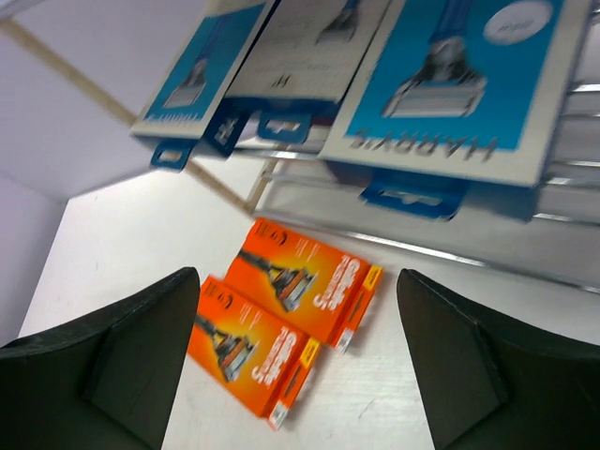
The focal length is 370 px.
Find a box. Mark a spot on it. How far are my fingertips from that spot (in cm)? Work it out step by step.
Where the fingertips would meet: pixel (290, 270), depth ≈ 14.9 cm
Box: pixel (317, 286), depth ≈ 41.3 cm
Forward = object depth - fingertip depth = 41.3 - 14.9 = 26.4 cm
Right of the fingertips ≈ 2.4 cm
Down from the fingertips ≈ 5.1 cm
Total distance = sqrt(forward^2 + right^2 + down^2) = sqrt(26.4^2 + 2.4^2 + 5.1^2) = 27.0 cm
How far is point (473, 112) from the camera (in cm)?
17.8
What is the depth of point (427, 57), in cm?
20.7
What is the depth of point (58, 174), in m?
0.784
